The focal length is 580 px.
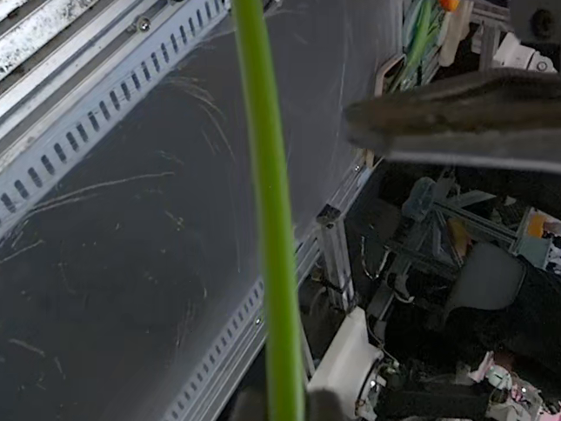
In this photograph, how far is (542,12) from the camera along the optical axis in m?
0.140

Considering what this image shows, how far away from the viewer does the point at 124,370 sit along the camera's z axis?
56.5 cm

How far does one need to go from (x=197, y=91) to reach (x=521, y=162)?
39.8 cm

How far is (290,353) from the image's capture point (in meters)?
0.069

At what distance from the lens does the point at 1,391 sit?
17.59 inches

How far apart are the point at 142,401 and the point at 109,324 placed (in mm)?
122

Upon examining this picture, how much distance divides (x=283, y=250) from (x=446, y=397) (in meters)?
0.923

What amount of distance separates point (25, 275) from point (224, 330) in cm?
31.6

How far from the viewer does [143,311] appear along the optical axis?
55.5cm

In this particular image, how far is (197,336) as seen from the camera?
2.139 ft

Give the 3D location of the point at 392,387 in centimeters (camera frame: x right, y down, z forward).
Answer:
(17.7, 24.9, 98.0)

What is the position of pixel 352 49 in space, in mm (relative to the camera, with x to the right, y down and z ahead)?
(90, -190, 703)

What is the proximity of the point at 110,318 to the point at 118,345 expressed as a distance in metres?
0.035

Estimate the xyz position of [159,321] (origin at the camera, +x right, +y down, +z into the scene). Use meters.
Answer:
(-0.114, 0.092, 0.580)

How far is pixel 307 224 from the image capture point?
785 mm

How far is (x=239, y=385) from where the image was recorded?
31.48 inches

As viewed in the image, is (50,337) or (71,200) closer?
(71,200)

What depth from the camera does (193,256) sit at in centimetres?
58.7

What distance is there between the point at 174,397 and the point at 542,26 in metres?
0.593
